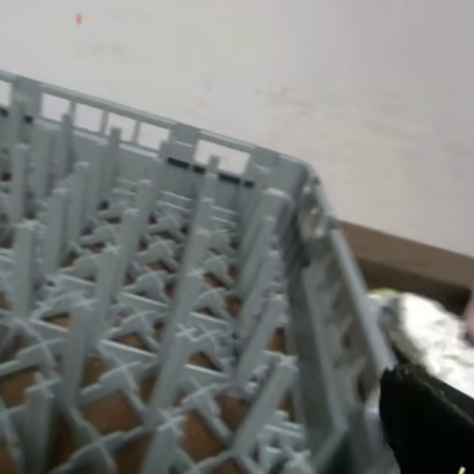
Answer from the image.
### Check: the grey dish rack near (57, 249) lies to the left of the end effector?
yep

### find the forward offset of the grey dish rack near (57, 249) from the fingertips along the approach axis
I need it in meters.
0.223 m

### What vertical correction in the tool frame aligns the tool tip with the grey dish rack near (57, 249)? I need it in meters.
0.082 m down

